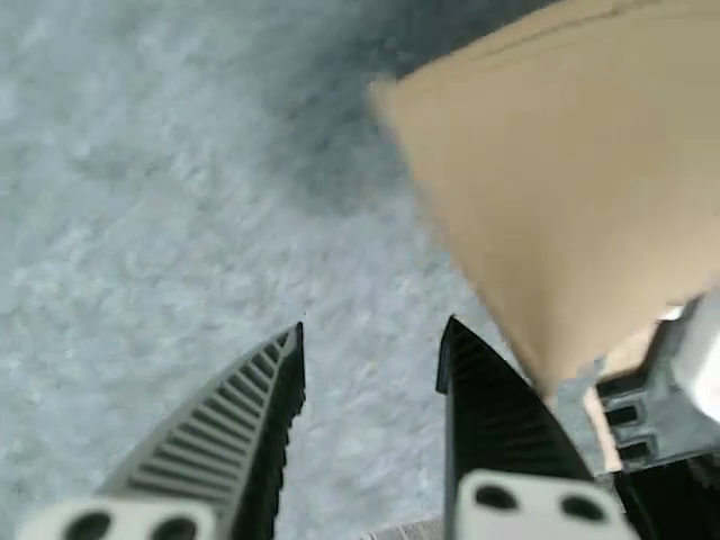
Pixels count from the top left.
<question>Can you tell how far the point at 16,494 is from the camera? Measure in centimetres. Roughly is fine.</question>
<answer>21</answer>
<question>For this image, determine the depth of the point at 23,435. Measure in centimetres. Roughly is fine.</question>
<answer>20</answer>
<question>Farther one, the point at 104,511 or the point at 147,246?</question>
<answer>point at 147,246</answer>
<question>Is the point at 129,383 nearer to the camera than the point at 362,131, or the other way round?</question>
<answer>point at 362,131</answer>
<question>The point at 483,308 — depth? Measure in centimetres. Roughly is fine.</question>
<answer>16</answer>
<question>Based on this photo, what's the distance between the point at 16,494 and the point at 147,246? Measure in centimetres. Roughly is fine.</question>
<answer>14</answer>
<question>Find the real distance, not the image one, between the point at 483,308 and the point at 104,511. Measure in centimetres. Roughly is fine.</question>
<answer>12</answer>
